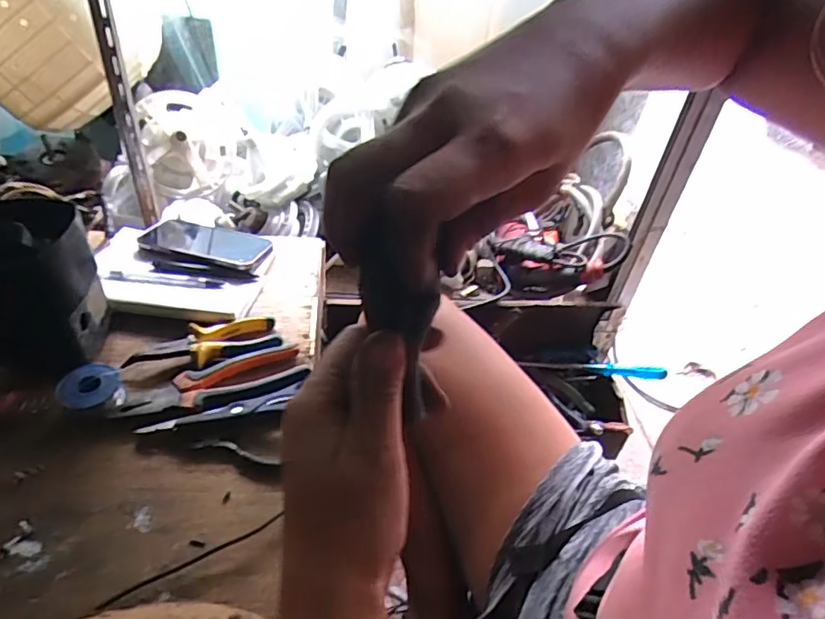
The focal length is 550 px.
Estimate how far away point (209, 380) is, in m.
0.548
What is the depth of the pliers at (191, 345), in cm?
58.8
